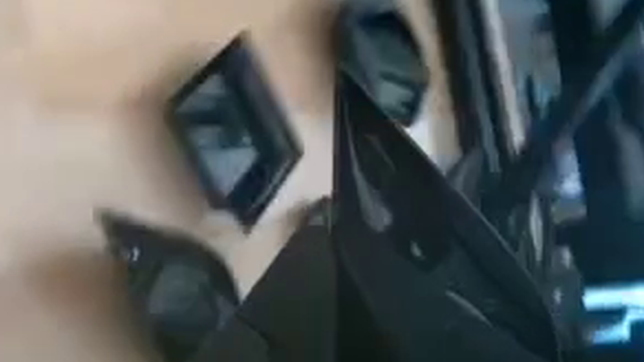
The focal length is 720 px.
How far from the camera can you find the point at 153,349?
0.786ft

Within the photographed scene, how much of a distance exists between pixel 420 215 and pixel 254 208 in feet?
0.473

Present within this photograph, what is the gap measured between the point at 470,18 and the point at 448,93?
0.067 meters

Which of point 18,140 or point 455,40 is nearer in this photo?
point 18,140

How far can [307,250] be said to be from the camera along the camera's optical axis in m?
0.096

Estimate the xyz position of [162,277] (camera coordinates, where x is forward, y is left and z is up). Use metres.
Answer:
(0.231, 0.052, -0.031)

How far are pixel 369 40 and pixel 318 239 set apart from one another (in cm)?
30.4

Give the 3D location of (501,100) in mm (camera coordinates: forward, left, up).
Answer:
(576, -141, 64)

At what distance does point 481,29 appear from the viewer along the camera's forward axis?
573 mm

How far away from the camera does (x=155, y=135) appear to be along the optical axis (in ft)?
0.854

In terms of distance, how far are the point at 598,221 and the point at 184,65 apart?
683mm

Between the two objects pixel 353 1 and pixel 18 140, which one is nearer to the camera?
pixel 18 140

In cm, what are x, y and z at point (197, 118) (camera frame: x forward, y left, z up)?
(27.1, 4.8, 2.4)

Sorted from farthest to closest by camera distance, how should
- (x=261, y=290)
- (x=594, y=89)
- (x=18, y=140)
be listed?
(x=594, y=89) > (x=18, y=140) > (x=261, y=290)

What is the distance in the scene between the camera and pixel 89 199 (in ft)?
0.750

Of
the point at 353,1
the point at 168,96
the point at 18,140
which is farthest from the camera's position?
the point at 353,1

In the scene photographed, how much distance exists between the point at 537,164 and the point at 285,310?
0.478 m

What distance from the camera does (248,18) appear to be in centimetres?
32.7

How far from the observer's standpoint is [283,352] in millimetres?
67

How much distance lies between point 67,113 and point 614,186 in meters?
0.733

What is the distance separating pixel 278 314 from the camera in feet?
0.245

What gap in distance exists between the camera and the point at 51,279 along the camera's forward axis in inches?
8.32

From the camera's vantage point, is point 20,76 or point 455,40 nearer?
point 20,76
